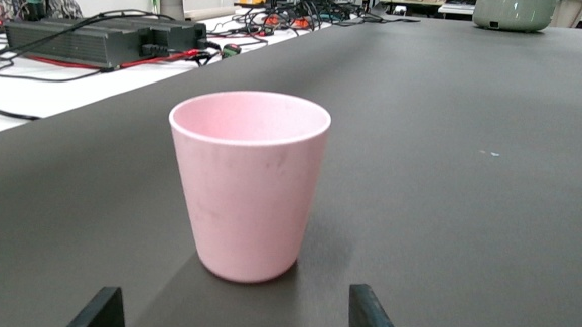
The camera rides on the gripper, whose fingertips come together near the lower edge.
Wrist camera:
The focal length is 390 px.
The lateral offset of the pink cup at [250, 147] from the gripper fingertips is 0.005 m to the right.
The up/down offset of the pink cup at [250, 147] from the tool axis, in the gripper's frame, is 0.070 m up.
